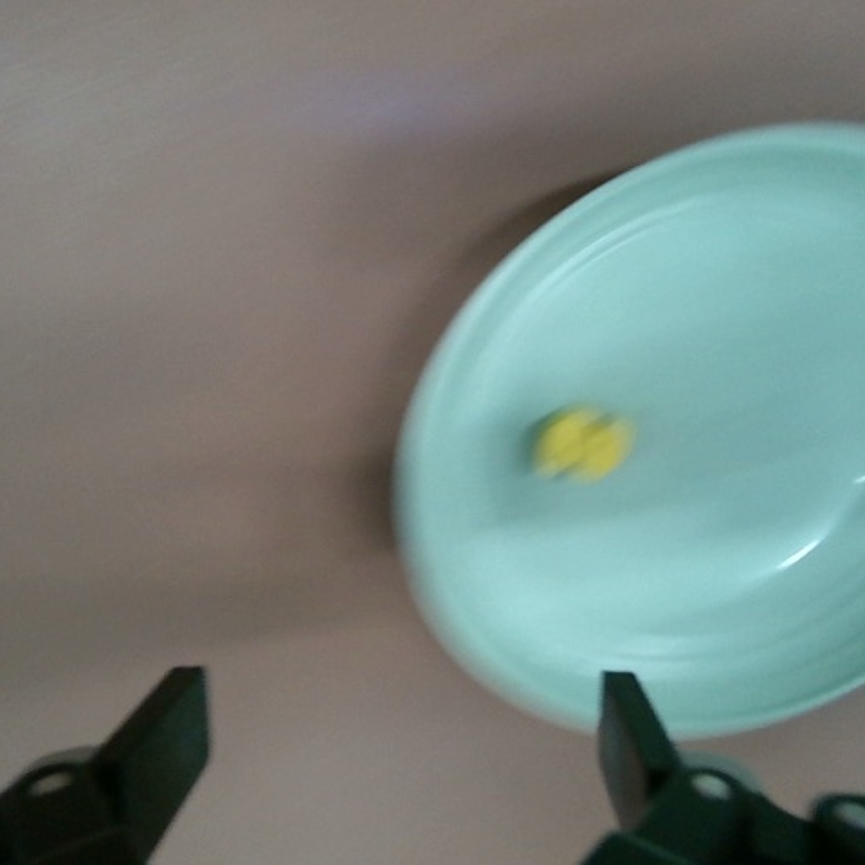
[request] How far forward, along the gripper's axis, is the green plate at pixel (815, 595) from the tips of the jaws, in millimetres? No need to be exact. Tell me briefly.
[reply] Approximately 87 mm.
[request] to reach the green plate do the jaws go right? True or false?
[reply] True
